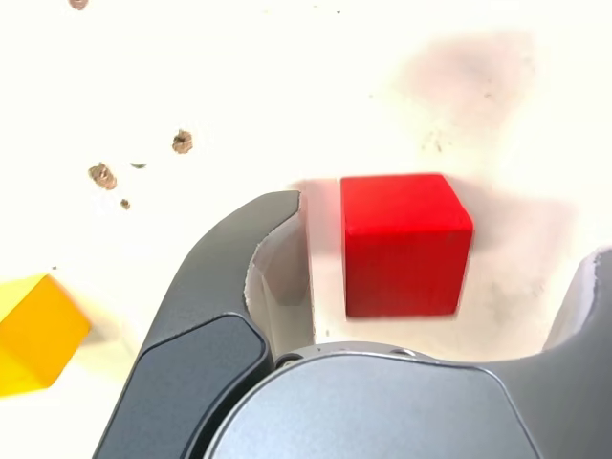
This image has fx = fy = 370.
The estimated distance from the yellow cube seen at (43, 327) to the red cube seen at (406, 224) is 7in.
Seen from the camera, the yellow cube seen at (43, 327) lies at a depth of 7in.
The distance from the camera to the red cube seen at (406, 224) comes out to 4in.
